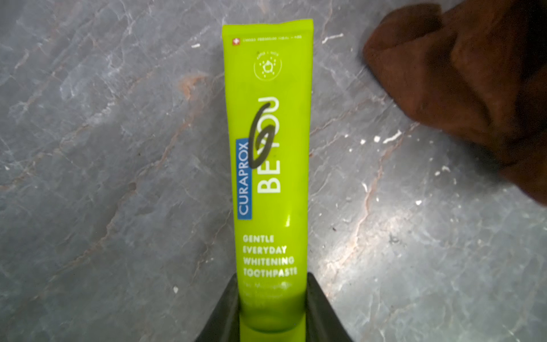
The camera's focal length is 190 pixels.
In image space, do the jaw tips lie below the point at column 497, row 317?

No.

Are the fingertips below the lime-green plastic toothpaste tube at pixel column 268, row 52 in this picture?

Yes.

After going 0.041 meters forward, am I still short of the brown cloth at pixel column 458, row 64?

Yes.

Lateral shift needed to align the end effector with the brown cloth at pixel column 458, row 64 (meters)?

0.105 meters to the right.

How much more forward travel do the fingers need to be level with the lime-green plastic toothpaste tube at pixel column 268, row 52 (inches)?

~1.7 inches.

